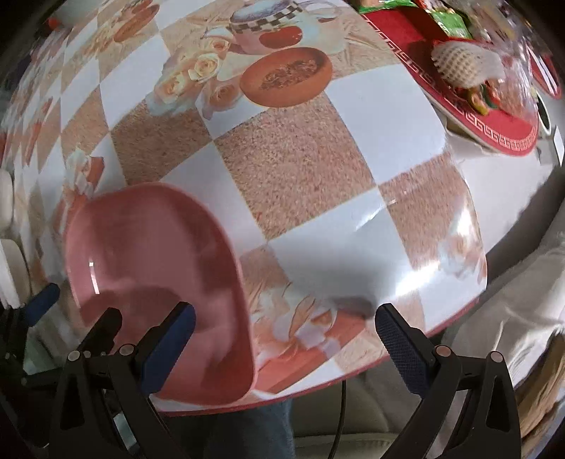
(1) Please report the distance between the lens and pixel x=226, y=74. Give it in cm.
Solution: Somewhere near 11.6 cm.
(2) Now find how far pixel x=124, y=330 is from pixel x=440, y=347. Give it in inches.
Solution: Straight line: 8.7 in.
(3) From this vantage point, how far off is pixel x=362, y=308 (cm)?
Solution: Roughly 14.2 cm from the viewpoint.
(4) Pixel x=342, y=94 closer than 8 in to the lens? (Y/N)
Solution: Y
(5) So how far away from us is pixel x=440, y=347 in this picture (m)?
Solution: Maybe 0.064 m.
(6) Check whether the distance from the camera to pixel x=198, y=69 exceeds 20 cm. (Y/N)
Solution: N
